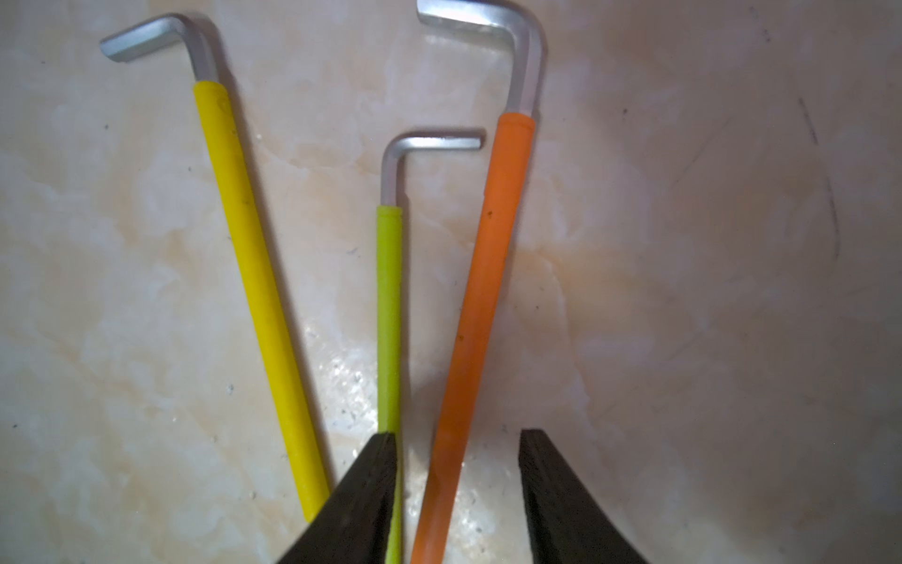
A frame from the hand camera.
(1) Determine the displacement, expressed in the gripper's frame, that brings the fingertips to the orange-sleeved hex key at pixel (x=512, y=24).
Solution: right 18 millimeters, then up 110 millimeters, then forward 60 millimeters
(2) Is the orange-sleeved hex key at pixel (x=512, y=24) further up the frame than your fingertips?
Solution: yes
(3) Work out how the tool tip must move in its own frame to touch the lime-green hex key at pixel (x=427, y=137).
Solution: left 8 millimeters, then up 80 millimeters, then forward 47 millimeters
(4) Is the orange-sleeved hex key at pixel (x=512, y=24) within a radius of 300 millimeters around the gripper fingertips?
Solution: yes
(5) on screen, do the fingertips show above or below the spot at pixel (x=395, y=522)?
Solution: above
